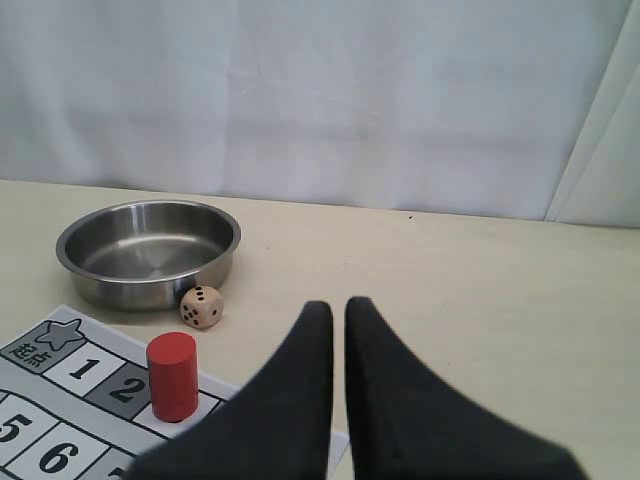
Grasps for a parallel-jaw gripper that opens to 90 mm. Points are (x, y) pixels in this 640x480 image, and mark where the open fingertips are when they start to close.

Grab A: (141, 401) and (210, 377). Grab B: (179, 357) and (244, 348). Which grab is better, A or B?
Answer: A

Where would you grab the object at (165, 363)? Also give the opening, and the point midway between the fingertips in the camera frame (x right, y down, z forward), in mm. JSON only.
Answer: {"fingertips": [[132, 387], [212, 373]], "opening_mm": 55, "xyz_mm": [-106, 117, 361]}

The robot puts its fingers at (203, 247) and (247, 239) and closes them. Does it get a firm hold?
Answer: Yes

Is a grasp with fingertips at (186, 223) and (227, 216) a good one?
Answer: No

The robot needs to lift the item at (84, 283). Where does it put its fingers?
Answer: [[47, 256], [101, 264]]

